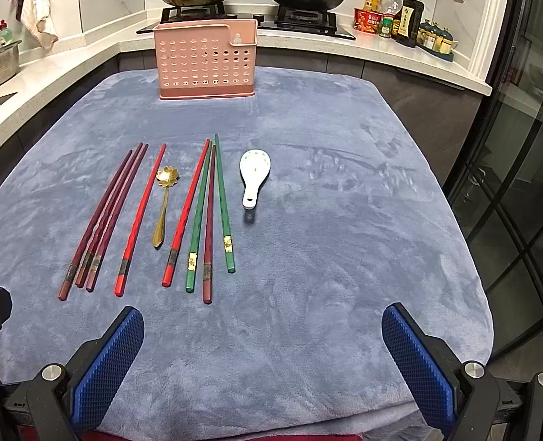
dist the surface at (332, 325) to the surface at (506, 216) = 1.027 meters.
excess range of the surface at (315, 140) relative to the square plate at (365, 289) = Not in frame.
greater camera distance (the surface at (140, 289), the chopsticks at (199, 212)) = The chopsticks at (199, 212).
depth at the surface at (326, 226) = 0.317 meters.
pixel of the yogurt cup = Not in the image.
